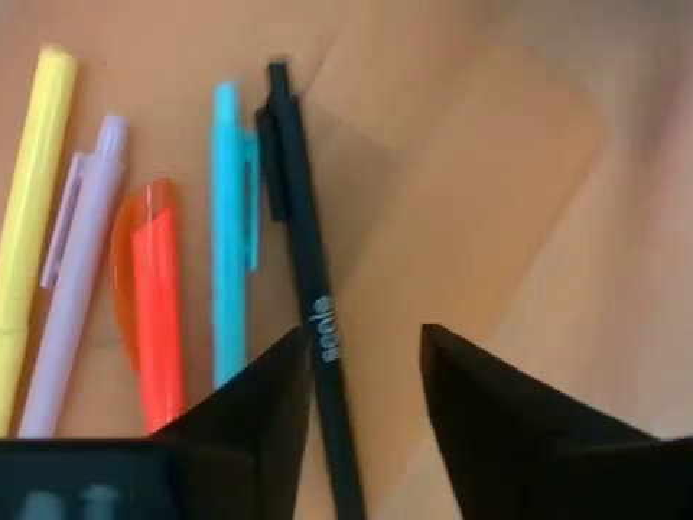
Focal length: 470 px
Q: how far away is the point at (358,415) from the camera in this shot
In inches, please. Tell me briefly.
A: Seen from the camera, the point at (358,415) lies at a depth of 5.5 inches.
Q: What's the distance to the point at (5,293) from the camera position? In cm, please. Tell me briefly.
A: The point at (5,293) is at a depth of 12.0 centimeters.
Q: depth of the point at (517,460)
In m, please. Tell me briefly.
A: The z-distance from the camera to the point at (517,460) is 0.064 meters.
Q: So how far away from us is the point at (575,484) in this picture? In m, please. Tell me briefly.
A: Seen from the camera, the point at (575,484) lies at a depth of 0.052 meters.
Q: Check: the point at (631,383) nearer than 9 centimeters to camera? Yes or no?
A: no
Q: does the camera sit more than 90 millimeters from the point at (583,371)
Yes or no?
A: yes
